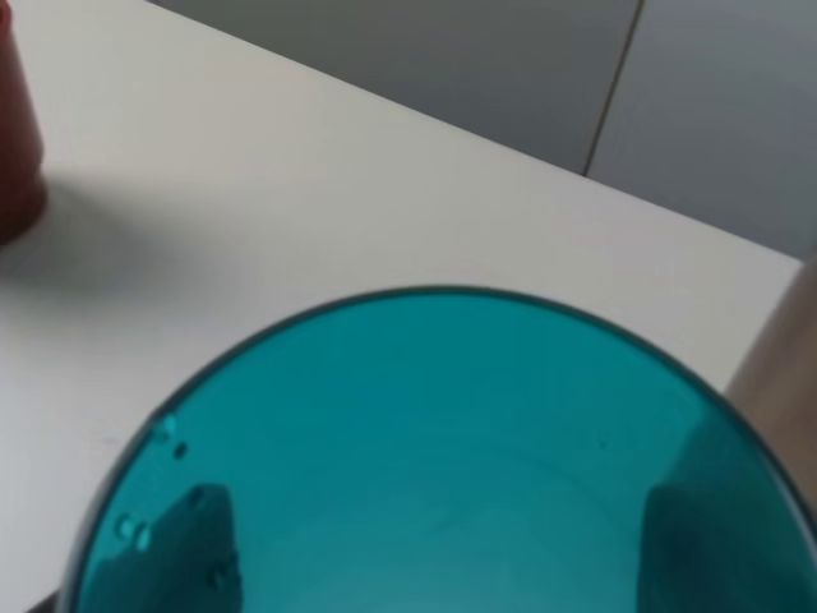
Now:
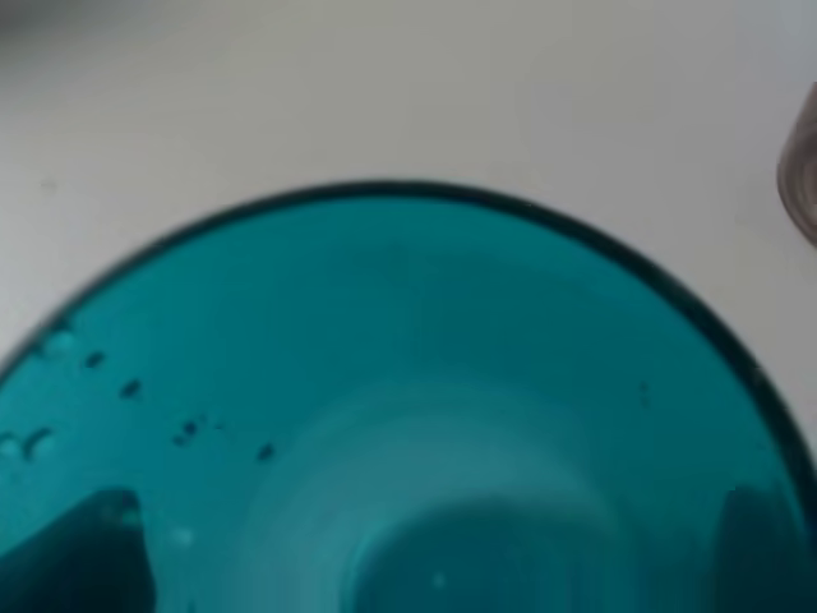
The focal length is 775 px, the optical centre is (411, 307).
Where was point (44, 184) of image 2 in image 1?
[103, 443]
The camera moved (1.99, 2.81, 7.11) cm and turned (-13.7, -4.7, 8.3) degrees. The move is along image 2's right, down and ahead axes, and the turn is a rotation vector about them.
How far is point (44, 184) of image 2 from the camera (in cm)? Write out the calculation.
Same point in image 1: (103, 443)
Lens distortion: small
Corrected for the turn = (103, 443) rotated by (13.7, 4.7, -8.3) degrees = (188, 292)
Disparity in x = 188 - 44 = 144 px
Pixels from centre = 188 - 411 = -223 px
Depth = (focal length · move right - pixels from centre · move ahead) / disparity = (775 · 1.99 - (-223) · 7.11) / 144 = (1542.25 - (-1585.53)) / 144 = 3127.78 / 144 = 21.7 cm
